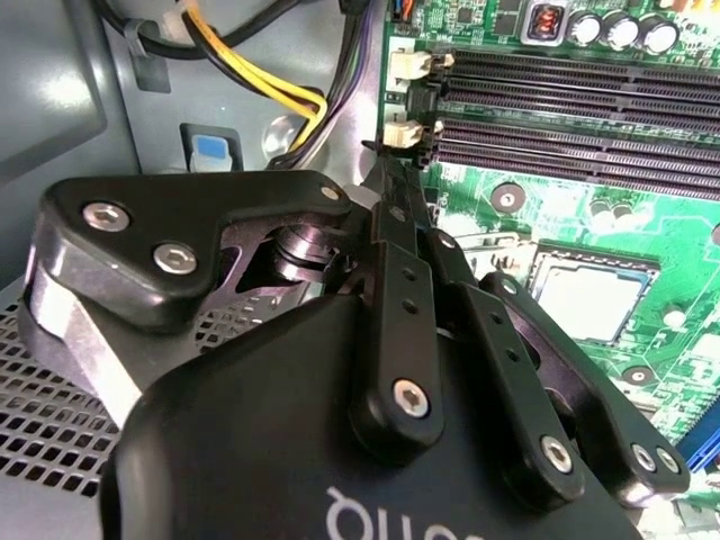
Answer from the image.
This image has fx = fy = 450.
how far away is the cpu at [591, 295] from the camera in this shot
0.170 metres
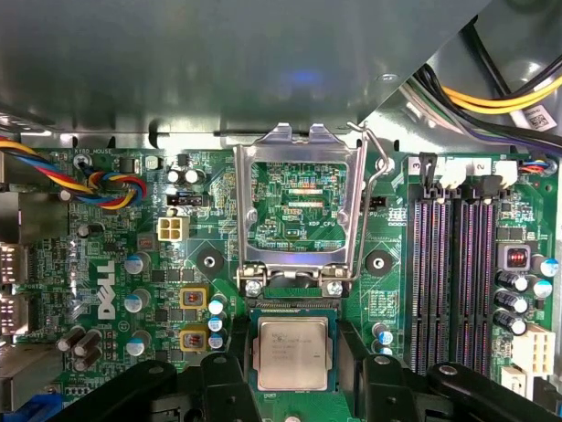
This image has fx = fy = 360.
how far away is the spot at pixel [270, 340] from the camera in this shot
0.154 metres
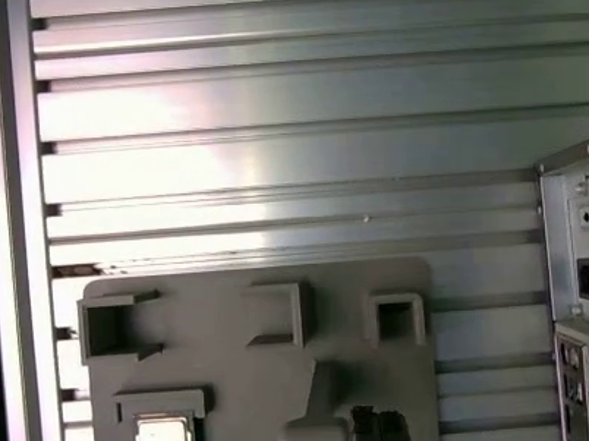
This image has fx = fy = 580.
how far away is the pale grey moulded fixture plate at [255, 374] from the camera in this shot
0.365 metres
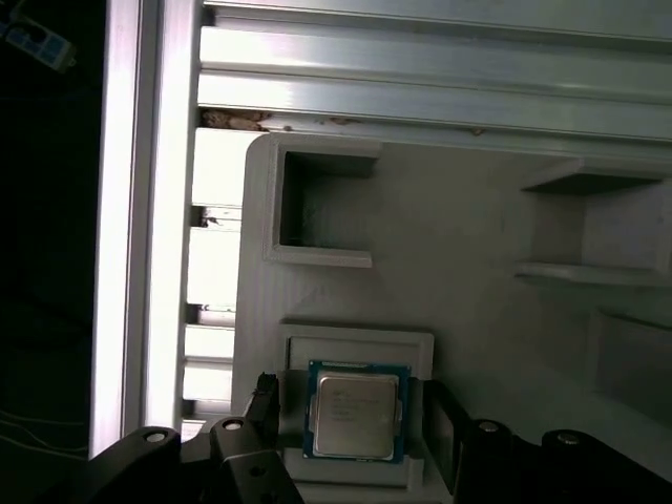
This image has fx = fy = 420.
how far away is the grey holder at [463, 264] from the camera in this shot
0.163 metres
